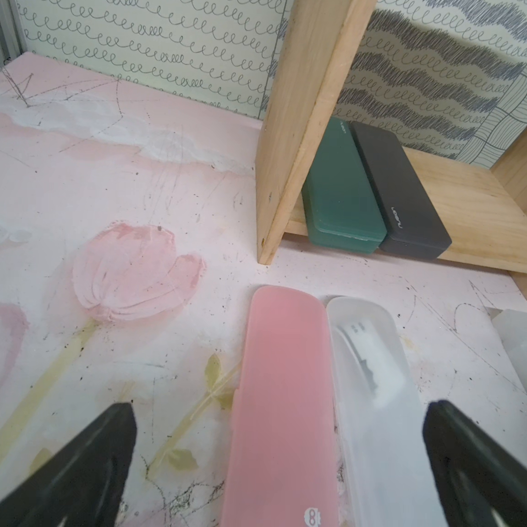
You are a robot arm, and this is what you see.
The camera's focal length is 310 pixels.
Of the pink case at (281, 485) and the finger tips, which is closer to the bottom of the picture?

The pink case at (281, 485).

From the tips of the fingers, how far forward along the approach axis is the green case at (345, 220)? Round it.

0.19 m.

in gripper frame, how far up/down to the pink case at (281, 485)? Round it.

Down: 0.13 m.

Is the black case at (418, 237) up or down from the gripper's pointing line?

Down.

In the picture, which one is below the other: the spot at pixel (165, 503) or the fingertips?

The spot at pixel (165, 503).

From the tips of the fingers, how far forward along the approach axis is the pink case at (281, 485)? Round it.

0.05 m.

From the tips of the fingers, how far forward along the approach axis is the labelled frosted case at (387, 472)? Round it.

0.08 m.

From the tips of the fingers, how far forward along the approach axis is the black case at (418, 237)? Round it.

0.20 m.

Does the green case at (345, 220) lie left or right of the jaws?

Right.

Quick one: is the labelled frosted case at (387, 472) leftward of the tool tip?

No.

